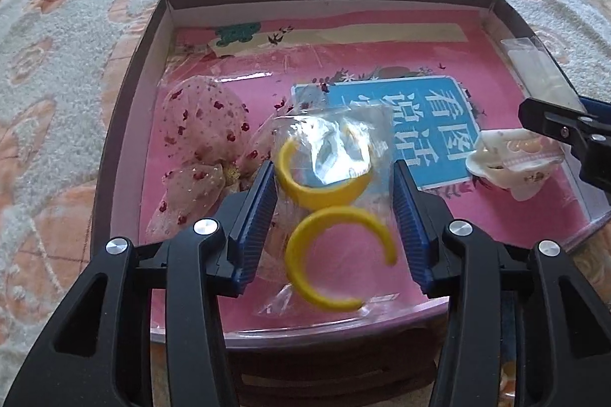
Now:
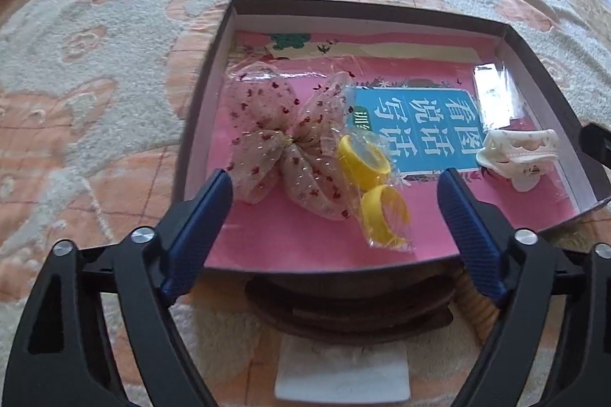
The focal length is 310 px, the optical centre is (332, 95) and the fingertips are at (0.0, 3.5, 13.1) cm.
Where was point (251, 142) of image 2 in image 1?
[184, 181]
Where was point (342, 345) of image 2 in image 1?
out of view
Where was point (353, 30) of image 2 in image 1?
[312, 13]
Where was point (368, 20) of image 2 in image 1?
[330, 0]
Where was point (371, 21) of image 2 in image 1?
[333, 1]
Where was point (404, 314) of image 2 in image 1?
[379, 377]
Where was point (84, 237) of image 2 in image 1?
[37, 283]
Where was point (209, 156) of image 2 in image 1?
[144, 189]
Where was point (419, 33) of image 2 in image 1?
[391, 11]
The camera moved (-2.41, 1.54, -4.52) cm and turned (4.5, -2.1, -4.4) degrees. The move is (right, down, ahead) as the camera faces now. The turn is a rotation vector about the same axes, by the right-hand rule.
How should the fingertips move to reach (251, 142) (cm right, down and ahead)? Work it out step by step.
Same point in image 1: (184, 181)
Lens distortion: too large to triangulate
Depth by eye ~ 17.0 cm
Right of the camera ~ -4.6 cm
Down from the camera ~ 2.7 cm
From the fingertips = (right, down, depth) - fingertips = (-4.6, 2.7, 17.0) - (0.0, 3.5, 13.1) = (-4.6, -0.8, 3.9) cm
If I closed now, would that point be between the fingertips? no
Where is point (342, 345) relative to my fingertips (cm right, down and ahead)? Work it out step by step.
Same point in image 1: out of view, so can't triangulate
Depth by eye ~ 11.2 cm
Right of the camera ~ 0.5 cm
Down from the camera ~ 12.0 cm
From the fingertips = (right, down, depth) - fingertips = (0.5, 12.0, 11.2) - (0.0, 3.5, 13.1) = (0.5, 8.5, -1.9) cm
If I closed now, would that point be between the fingertips? no
